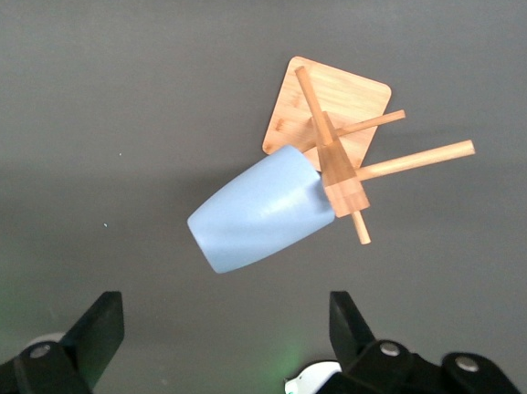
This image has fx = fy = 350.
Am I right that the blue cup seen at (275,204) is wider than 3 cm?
yes

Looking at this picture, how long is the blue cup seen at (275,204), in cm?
10.5

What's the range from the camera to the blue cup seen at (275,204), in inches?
10.4

